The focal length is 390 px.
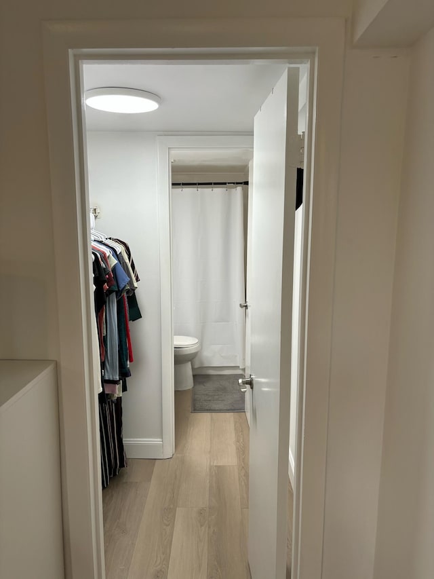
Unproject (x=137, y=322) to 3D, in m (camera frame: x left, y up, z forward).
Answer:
(0.52, -0.22, 2.57)

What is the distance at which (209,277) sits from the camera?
414cm

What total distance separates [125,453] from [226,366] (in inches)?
73.4

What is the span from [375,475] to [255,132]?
1.34 m

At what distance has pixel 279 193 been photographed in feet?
4.05

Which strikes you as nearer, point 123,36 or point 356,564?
point 123,36

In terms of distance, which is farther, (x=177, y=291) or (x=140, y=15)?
(x=177, y=291)

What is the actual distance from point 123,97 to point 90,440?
140cm

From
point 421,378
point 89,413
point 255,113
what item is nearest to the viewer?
point 421,378

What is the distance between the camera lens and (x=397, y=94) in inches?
40.2

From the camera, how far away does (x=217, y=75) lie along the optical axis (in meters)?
1.52

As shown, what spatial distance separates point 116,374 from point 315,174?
1.55 meters

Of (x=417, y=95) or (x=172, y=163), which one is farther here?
(x=172, y=163)

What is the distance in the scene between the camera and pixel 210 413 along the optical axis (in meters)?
3.43

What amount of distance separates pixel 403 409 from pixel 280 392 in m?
0.35

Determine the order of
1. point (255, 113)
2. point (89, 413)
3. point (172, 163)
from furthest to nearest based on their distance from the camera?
point (172, 163)
point (255, 113)
point (89, 413)

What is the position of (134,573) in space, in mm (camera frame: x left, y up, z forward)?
(370, -1276, 1773)

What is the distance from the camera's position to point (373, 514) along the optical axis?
46.2 inches

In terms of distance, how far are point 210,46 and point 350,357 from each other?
0.91 m

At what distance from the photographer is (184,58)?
1.05m

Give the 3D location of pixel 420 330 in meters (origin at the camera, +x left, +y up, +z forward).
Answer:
(-0.49, -0.10, 0.95)

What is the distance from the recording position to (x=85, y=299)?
1.14 metres

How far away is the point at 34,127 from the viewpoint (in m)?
1.06
